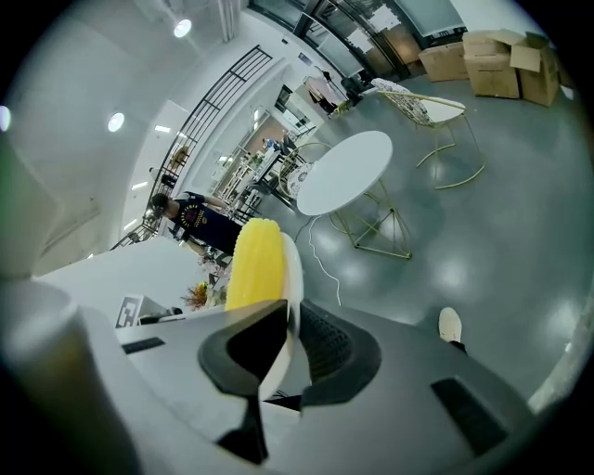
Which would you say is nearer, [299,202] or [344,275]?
[299,202]

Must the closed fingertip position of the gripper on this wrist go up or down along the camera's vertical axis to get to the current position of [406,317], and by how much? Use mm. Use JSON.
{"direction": "down", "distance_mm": 385}

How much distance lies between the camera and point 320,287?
3.631ft

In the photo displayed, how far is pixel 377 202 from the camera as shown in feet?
3.55

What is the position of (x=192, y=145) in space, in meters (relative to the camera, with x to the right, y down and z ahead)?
(-3.279, -2.832, 3.381)

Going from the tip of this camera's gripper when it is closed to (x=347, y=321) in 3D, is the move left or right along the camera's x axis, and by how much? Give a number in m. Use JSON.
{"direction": "right", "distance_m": 0.036}

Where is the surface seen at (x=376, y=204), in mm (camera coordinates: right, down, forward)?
(674, -256, 1081)

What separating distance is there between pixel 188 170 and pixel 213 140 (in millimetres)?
1233

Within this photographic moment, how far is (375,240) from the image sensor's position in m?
0.94

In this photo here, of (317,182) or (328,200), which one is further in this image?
(317,182)

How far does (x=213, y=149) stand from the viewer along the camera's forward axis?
372.9 centimetres

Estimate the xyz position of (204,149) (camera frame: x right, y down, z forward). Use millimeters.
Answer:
(-2855, -2645, 3515)

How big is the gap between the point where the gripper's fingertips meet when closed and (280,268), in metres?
0.03

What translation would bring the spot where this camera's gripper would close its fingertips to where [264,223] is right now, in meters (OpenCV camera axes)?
(-0.025, -0.065, 0.031)

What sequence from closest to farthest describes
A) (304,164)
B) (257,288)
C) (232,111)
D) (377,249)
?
(257,288) < (377,249) < (304,164) < (232,111)

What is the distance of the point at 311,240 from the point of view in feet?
4.96

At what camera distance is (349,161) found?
521 millimetres

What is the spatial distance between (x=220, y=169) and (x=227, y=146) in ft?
2.77

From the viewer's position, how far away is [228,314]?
0.241 ft

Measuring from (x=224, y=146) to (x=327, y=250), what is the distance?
4877mm

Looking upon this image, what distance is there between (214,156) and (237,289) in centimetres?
522.3

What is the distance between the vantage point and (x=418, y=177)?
0.86m

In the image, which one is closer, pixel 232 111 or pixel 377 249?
pixel 377 249

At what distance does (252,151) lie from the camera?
4762 millimetres

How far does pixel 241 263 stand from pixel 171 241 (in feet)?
12.82

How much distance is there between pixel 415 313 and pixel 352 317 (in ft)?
2.72

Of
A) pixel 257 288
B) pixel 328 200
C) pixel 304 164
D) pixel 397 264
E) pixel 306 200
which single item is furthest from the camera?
pixel 304 164
